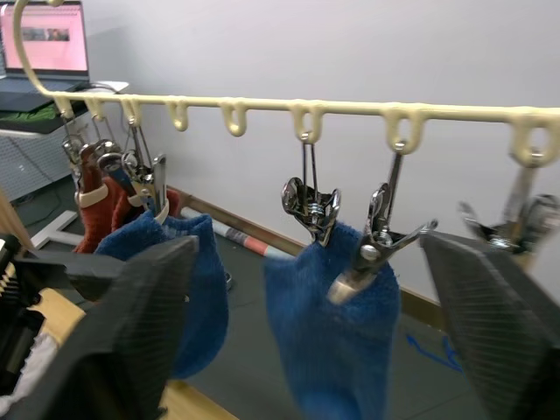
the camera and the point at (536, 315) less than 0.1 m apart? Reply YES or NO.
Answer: YES
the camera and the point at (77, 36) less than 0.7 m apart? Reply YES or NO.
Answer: NO
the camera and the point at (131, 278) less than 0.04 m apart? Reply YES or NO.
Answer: NO
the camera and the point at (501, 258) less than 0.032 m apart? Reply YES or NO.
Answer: NO
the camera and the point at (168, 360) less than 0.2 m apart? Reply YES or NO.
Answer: YES
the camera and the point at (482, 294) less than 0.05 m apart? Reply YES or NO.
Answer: NO
